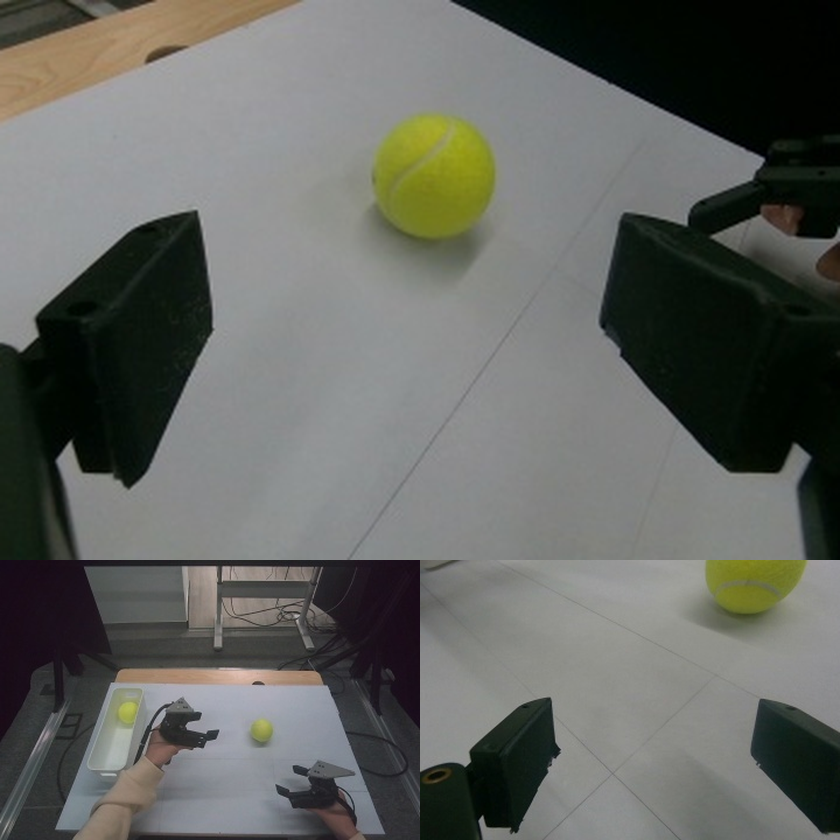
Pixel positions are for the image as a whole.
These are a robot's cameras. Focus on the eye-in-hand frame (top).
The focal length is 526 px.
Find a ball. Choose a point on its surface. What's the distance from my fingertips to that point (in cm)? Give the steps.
Where the fingertips would meet: pixel (397, 267), depth ≈ 10.8 cm
Ball: pixel (436, 174), depth ≈ 26.0 cm
Forward = object depth - fingertip depth = 26.0 - 10.8 = 15.2 cm
Right of the fingertips ≈ 2.6 cm
Down from the fingertips ≈ -5.3 cm
Straight-line distance = sqrt(forward^2 + right^2 + down^2) = sqrt(15.2^2 + 2.6^2 + (-5.3)^2) = 16.3 cm
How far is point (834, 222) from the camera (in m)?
0.287
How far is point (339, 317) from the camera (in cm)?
26.2
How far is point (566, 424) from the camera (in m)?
0.249
